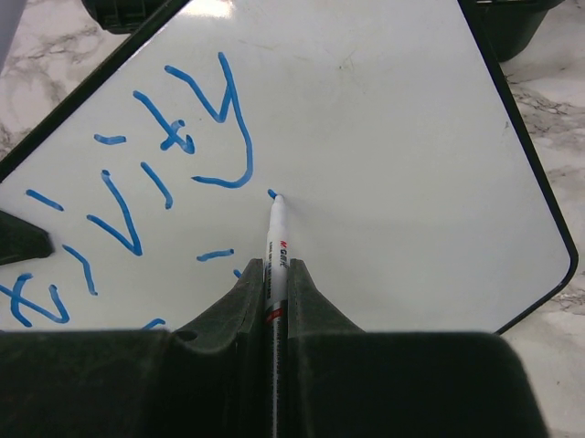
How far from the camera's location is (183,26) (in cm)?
15.0

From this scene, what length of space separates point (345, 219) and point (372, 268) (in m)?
0.041

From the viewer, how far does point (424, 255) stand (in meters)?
0.227

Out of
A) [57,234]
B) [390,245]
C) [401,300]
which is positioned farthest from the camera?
[401,300]

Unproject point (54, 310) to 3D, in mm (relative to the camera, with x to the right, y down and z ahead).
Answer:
(-131, 49, 194)

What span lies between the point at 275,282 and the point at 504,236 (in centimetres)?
18.6

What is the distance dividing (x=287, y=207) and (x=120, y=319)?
0.379 ft

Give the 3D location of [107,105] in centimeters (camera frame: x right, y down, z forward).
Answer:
(-8.3, -5.1, 15.7)

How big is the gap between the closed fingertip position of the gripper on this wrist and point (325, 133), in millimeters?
75

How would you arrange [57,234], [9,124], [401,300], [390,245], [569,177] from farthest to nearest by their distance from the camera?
1. [9,124]
2. [569,177]
3. [401,300]
4. [390,245]
5. [57,234]

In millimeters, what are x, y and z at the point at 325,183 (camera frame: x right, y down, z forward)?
(17, -20, 193)

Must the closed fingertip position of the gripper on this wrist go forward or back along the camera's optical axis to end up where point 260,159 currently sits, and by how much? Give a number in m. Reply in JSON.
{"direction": "forward", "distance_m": 0.032}

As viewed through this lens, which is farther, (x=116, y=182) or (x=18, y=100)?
(x=18, y=100)

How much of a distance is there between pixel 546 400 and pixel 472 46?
26.9cm

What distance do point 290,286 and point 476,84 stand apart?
0.498 feet

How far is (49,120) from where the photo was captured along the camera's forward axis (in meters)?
0.155

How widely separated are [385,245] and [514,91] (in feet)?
0.728

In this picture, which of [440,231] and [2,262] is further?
[440,231]

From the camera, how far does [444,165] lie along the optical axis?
0.665 ft

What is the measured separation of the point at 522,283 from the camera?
0.258m

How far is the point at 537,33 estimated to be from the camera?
32.5cm

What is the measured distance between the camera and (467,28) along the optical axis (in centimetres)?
17.2

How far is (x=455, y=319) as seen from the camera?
0.850 feet

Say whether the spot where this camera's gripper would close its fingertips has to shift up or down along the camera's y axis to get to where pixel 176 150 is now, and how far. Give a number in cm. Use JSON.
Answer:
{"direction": "up", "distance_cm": 5.4}

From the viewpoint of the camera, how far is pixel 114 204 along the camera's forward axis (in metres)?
0.176

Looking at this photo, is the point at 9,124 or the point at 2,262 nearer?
the point at 2,262

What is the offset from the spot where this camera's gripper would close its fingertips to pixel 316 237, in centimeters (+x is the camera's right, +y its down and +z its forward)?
(1.8, -1.0, 5.7)
